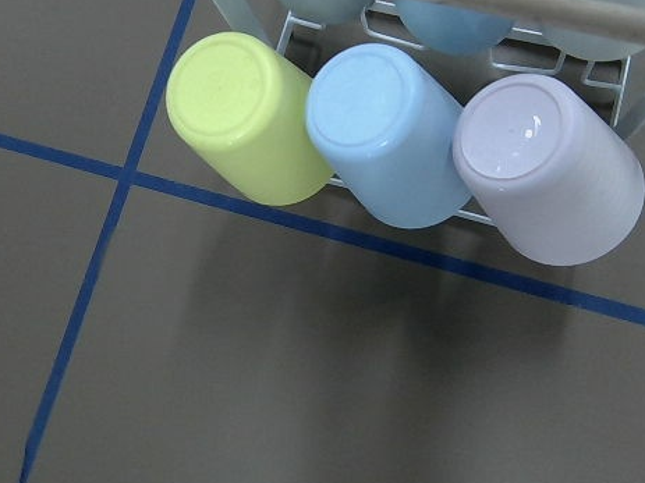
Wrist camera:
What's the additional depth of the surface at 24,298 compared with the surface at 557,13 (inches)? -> Just about 8.3 inches.
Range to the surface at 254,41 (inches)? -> That's 11.3 inches.
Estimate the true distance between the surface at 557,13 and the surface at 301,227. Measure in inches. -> About 9.0 inches, straight-line.
